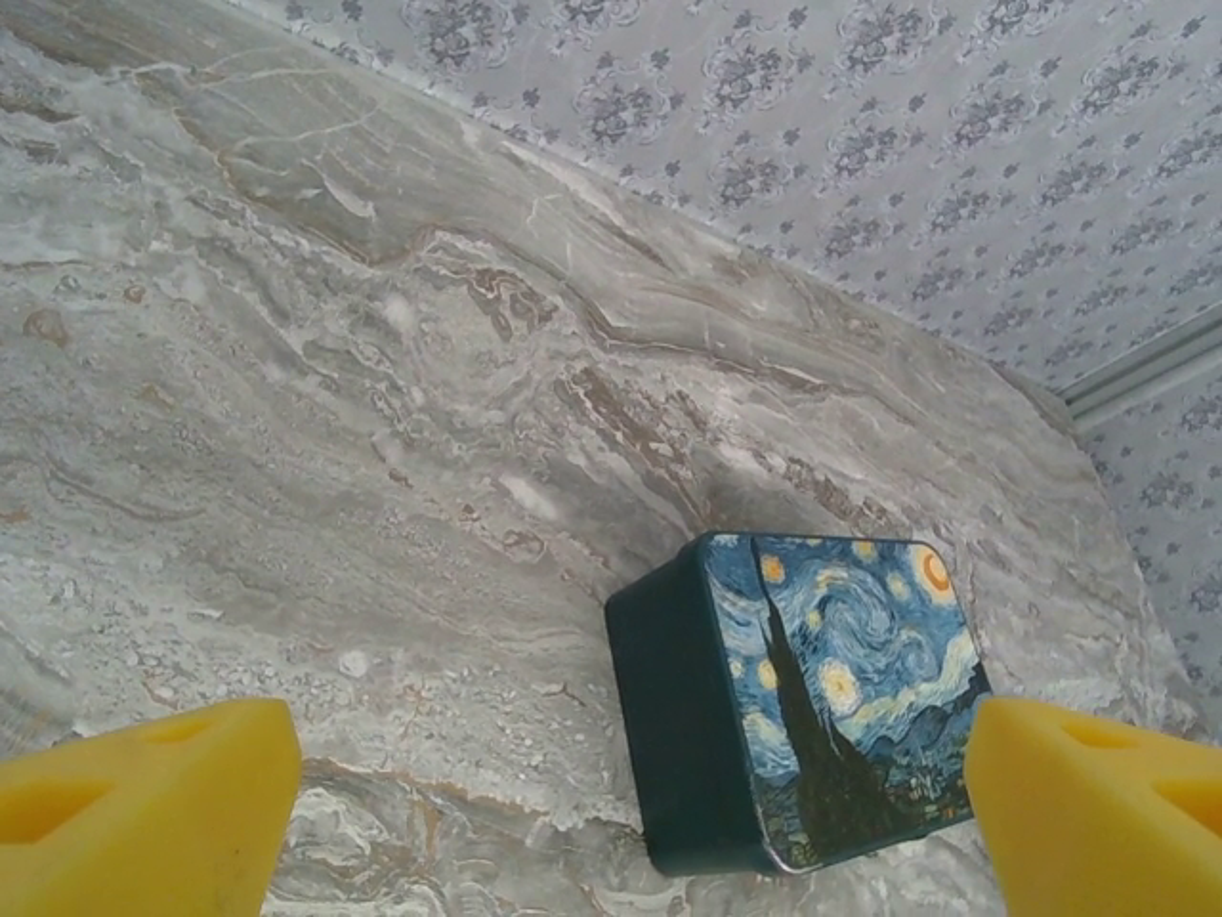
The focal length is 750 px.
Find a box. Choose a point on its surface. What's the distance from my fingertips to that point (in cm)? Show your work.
Where the fingertips would meet: pixel (630, 741), depth ≈ 9.3 cm
Box: pixel (799, 677), depth ≈ 30.0 cm
Forward = object depth − fingertip depth = 30.0 − 9.3 = 20.7 cm
Right of the fingertips ≈ 7.0 cm
Down from the fingertips ≈ 5.2 cm
Total distance = √(forward² + right² + down²) = √(20.7² + 7.0² + 5.2²) = 22.5 cm
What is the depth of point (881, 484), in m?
0.538
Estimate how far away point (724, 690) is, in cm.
28.0
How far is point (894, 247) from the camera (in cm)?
63.8
